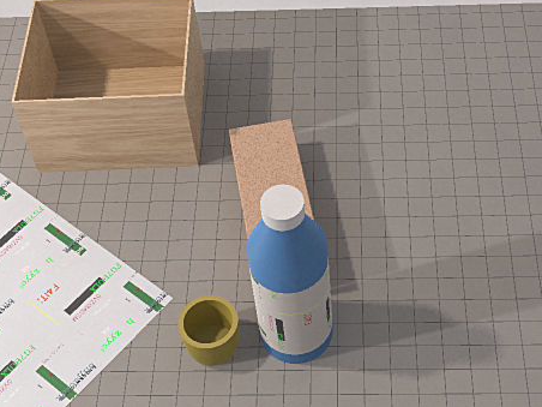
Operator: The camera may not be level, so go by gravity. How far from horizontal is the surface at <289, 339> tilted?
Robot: ~90 degrees
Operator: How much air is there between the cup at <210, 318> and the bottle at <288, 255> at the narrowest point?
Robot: ~1.5 centimeters
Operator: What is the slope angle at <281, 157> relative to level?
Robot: ~0 degrees
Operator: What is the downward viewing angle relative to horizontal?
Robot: ~54 degrees
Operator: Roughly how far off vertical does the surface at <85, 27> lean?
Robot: ~0 degrees
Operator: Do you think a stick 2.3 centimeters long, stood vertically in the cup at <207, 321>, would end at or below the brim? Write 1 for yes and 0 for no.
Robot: 1
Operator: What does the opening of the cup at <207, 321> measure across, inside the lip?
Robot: ~3.9 centimeters
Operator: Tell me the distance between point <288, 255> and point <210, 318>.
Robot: ~15.2 centimeters
